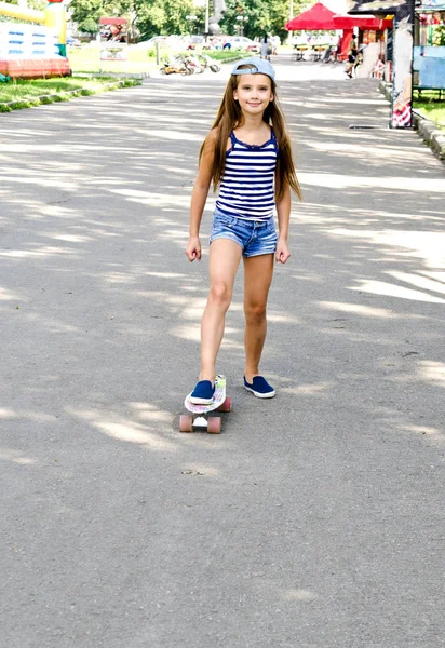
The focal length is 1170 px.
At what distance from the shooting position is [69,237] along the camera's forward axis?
33.1 ft

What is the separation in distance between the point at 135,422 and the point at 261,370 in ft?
3.59

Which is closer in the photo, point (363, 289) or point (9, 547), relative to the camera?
point (9, 547)

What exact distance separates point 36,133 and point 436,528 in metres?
16.9

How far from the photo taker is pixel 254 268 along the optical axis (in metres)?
5.45

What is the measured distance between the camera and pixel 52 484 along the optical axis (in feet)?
14.6

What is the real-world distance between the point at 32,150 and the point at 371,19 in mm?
36992

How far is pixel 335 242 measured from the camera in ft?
32.9

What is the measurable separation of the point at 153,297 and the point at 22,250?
2092 millimetres

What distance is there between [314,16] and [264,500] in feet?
194

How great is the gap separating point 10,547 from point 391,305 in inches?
169

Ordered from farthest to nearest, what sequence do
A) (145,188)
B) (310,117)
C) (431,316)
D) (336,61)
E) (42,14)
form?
1. (336,61)
2. (42,14)
3. (310,117)
4. (145,188)
5. (431,316)

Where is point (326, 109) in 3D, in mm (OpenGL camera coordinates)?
(2477, 5095, -27781)

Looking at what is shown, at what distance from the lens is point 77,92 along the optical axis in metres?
31.5

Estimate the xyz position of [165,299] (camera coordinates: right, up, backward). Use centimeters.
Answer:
(-37, 16, -768)

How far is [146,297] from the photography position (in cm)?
774

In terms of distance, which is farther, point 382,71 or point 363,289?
point 382,71

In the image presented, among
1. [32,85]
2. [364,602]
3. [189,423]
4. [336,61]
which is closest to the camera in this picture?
[364,602]

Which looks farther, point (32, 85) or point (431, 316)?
point (32, 85)

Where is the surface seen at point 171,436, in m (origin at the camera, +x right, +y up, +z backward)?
(-0.22, -0.49, -5.06)

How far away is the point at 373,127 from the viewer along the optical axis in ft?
73.6

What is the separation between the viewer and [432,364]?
20.7 feet

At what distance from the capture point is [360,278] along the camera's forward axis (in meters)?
8.50
